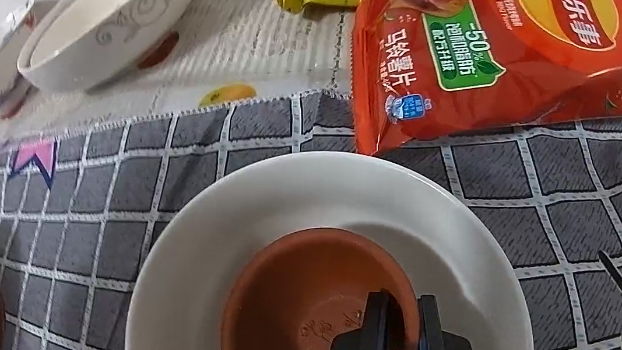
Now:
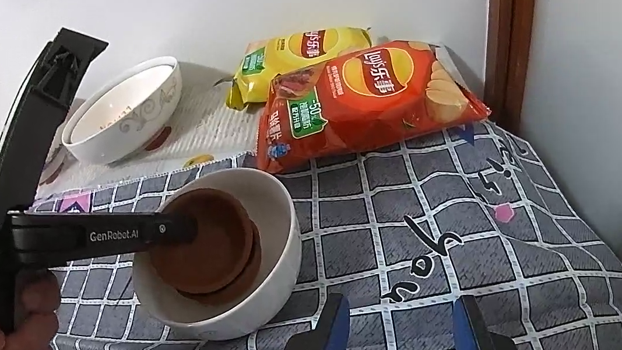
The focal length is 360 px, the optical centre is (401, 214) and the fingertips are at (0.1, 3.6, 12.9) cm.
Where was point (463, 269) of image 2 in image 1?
out of view
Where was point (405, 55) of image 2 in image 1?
out of view
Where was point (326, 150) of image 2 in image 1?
[492, 118]
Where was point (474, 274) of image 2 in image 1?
out of view
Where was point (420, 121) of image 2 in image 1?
out of view
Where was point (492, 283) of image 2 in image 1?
out of view
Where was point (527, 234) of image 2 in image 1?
out of view
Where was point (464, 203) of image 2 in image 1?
out of view
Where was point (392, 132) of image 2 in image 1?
[589, 109]
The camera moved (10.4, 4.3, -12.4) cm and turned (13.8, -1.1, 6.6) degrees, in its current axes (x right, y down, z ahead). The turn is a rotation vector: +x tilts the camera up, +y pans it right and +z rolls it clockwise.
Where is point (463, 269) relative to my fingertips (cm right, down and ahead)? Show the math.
Same point in image 1: out of view, so can't triangulate
Estimated depth ~ 21.8 cm
Right of the camera = (x - centre x) * depth / focal length = (463 - 401) * 21.8 / 360 = 3.8 cm
Down from the camera = (y - centre y) * depth / focal length = (269 - 214) * 21.8 / 360 = 3.3 cm
Offset = (right, down, depth) - fingertips = (3.8, 3.3, 21.8) - (0.1, 3.6, 12.9) = (3.7, -0.3, 8.9) cm
Between the fingers? no
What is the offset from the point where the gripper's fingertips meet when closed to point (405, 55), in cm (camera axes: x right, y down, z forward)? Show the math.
Same point in image 1: out of view, so can't triangulate
Estimated depth ~ 30.4 cm
Right of the camera ~ 0.3 cm
Down from the camera ~ -14.4 cm
Offset = (right, down, depth) - fingertips = (0.3, -14.4, 30.4) - (0.1, 3.6, 12.9) = (0.2, -18.0, 17.5) cm
Between the fingers? no
